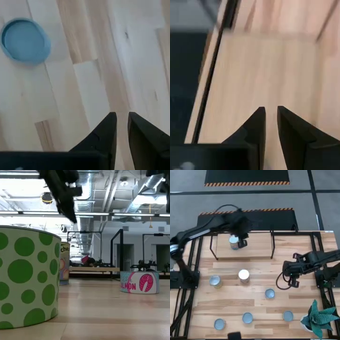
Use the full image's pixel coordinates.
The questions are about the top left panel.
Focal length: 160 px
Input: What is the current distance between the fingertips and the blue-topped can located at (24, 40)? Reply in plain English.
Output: Close to 0.212 m.
